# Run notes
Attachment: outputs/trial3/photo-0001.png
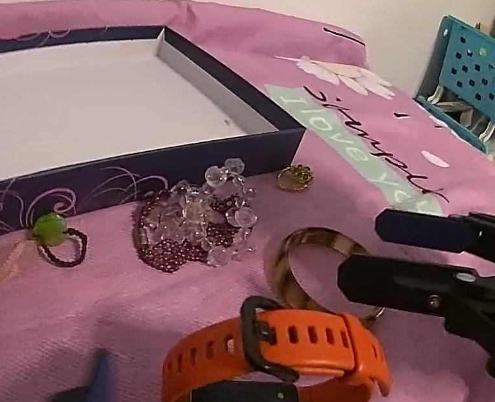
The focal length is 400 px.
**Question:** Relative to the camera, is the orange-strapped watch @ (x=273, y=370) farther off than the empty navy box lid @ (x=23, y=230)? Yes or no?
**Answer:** no

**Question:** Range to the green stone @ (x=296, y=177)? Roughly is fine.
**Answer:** 252 mm

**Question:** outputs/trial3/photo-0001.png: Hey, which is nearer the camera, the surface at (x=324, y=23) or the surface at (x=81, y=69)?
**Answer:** the surface at (x=81, y=69)

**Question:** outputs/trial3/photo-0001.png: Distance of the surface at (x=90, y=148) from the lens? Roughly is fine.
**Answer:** 215 mm

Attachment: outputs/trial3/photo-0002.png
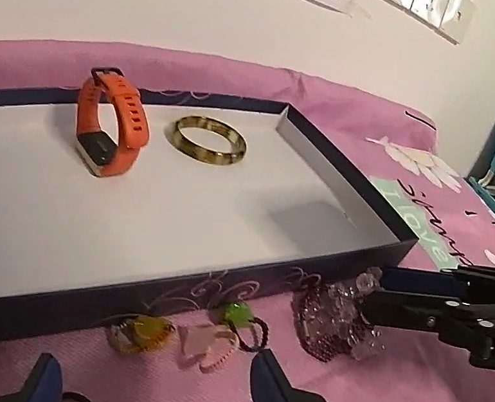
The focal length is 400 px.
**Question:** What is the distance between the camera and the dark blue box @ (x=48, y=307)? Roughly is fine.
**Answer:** 135 mm

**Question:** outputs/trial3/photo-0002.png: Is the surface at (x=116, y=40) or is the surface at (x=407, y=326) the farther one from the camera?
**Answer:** the surface at (x=116, y=40)

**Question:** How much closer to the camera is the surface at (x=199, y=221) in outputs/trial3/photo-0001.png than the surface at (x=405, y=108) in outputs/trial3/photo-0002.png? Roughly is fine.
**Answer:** 425 mm

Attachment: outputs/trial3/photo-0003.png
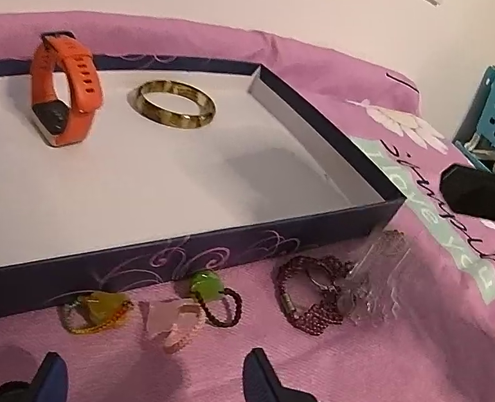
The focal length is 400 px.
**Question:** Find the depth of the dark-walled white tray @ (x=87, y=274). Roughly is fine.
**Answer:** 137 mm

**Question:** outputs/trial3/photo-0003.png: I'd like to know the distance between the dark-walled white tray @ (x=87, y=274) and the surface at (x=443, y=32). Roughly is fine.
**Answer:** 728 mm

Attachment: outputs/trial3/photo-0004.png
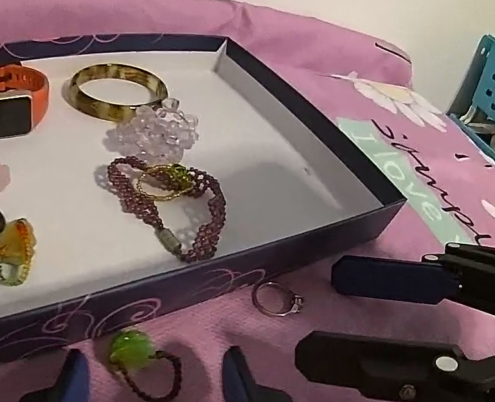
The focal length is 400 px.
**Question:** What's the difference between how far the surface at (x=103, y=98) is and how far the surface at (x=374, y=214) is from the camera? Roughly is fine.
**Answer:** 39 mm

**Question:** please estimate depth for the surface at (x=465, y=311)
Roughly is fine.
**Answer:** 211 mm

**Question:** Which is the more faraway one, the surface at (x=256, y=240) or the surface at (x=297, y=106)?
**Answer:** the surface at (x=297, y=106)

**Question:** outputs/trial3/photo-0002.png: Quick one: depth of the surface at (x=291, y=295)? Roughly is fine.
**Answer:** 224 mm

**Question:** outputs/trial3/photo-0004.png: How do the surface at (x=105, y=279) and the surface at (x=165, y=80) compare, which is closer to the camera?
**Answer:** the surface at (x=105, y=279)

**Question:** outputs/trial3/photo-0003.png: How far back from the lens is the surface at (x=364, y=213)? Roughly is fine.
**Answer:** 232 mm

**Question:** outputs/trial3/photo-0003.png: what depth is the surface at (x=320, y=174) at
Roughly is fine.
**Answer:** 299 mm

